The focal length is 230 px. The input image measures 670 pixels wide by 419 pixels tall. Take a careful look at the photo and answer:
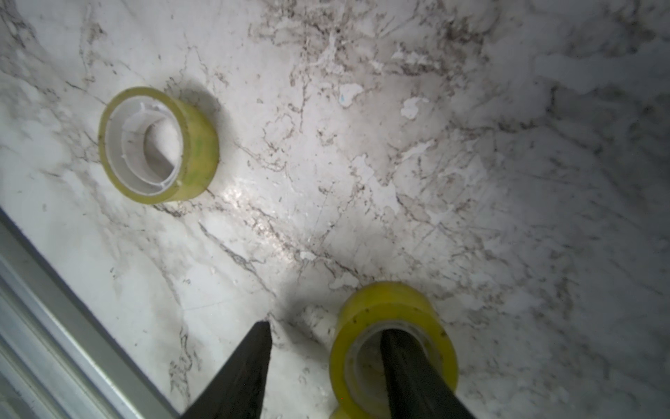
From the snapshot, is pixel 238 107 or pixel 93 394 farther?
pixel 93 394

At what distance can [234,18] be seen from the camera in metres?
0.10

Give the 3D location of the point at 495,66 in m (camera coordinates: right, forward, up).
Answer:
(0.062, 0.087, 0.048)

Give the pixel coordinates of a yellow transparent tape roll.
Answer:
[395, 300]

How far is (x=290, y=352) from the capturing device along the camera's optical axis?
109mm

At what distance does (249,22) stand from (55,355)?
19.6 cm

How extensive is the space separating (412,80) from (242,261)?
0.335 feet

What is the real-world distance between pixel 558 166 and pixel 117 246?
0.648 feet

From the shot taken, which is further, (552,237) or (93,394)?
(93,394)

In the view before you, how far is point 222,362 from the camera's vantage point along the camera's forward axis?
116 mm

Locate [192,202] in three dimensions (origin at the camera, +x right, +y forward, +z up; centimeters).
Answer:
(-6.3, 11.1, 0.1)

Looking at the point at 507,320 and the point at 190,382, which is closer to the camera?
the point at 507,320

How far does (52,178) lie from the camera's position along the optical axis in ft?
0.40

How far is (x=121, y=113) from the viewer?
94 millimetres

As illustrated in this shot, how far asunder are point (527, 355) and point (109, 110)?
19.0cm

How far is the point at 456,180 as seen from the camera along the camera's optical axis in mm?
92

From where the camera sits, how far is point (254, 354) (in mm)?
79

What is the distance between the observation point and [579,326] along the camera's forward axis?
0.09 metres
